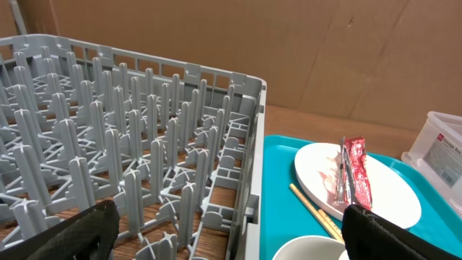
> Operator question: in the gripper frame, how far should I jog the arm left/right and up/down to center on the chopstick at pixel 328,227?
Right by 12.2 cm; down by 16.6 cm
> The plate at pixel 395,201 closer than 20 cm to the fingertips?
Nope
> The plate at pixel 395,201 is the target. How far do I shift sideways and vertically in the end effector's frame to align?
Right by 25.0 cm; down by 18.0 cm
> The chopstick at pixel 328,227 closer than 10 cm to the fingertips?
Nope
